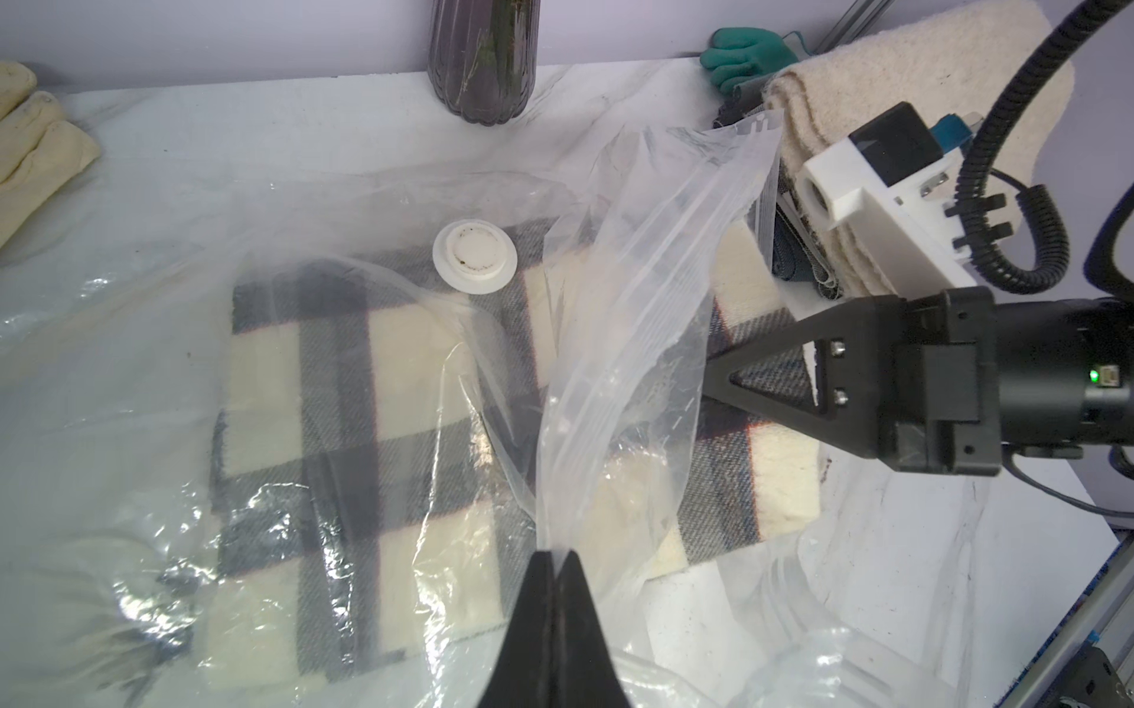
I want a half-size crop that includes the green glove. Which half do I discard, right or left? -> left
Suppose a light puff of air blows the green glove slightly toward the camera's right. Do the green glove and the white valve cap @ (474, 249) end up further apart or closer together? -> further apart
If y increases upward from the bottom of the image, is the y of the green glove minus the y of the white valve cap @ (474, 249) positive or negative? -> positive
